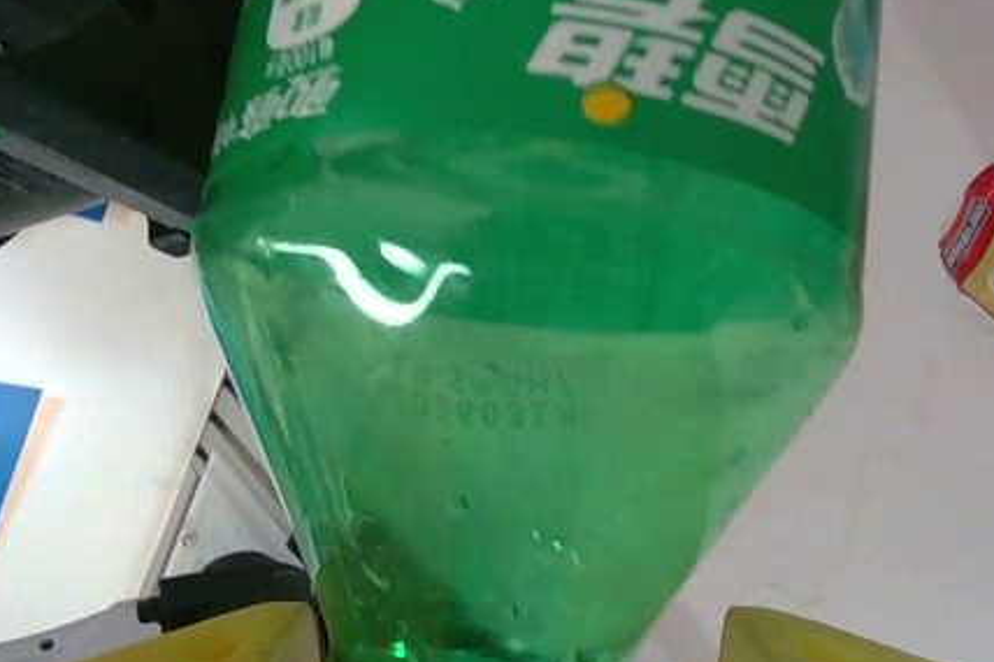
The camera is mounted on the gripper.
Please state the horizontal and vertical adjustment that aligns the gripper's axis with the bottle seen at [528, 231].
Go 0 cm right and 5 cm up.
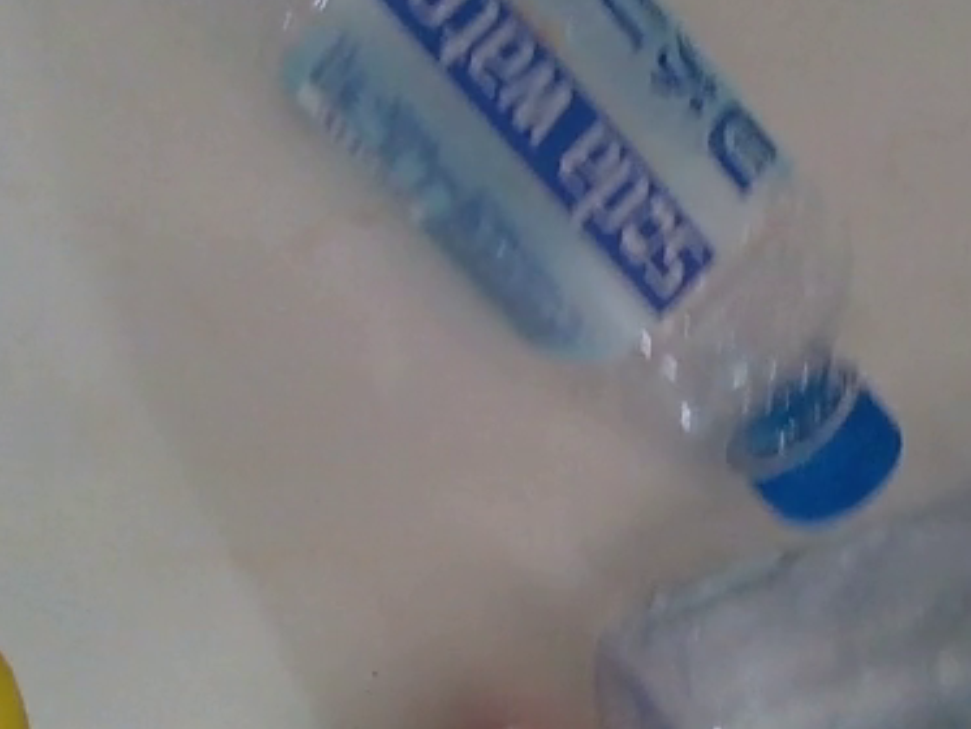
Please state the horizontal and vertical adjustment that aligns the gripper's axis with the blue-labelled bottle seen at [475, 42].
Go 1 cm left and 4 cm up.
